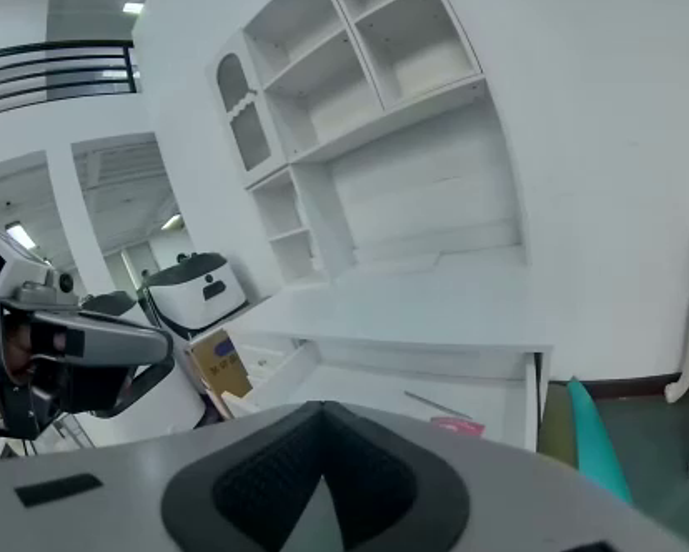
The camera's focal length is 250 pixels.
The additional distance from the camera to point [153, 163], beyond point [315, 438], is 243 cm.
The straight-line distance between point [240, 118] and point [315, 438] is 120 cm.
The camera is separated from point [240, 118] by 93 cm.
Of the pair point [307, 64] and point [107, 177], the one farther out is point [107, 177].
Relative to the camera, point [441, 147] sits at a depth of 83 cm.
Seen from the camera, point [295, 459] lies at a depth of 8 cm.
